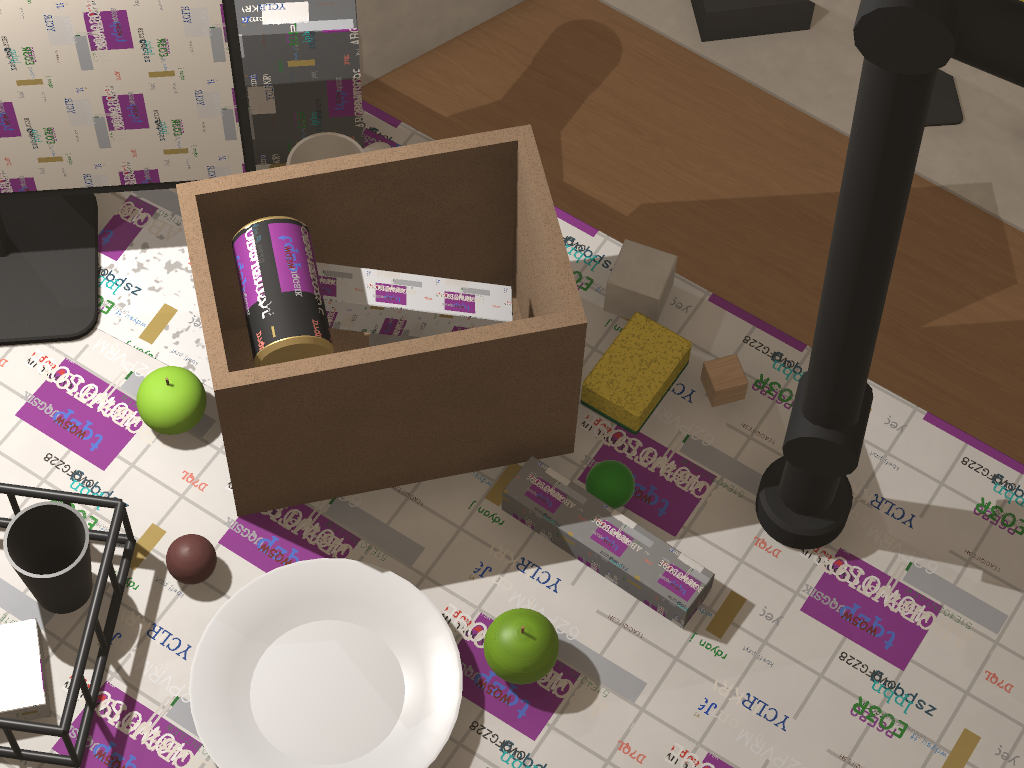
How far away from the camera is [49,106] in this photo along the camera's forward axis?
5.946 ft

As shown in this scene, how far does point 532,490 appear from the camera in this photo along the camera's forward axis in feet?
6.159

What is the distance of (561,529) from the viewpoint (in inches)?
73.23

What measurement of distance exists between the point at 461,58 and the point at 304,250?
1.537m

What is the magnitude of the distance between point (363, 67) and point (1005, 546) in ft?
5.227

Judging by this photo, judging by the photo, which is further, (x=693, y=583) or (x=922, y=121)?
(x=693, y=583)

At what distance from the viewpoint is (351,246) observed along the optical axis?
1.915m

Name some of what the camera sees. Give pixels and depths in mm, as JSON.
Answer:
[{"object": "box", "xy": [409, 302], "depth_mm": 1876}]

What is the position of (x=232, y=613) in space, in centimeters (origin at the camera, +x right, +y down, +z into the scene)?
(-23.3, 19.2, 183.0)

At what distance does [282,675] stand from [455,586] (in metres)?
0.166

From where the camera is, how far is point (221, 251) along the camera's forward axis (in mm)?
1877

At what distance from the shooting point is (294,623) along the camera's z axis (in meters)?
1.844

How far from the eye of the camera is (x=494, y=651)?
5.877 ft

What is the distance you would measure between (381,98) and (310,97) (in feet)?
4.150

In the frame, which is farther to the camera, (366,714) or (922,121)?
(366,714)

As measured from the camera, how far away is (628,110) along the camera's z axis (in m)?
3.255

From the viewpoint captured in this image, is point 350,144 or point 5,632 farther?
point 350,144

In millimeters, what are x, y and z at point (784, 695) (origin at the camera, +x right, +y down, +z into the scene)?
(227, 260, 1828)
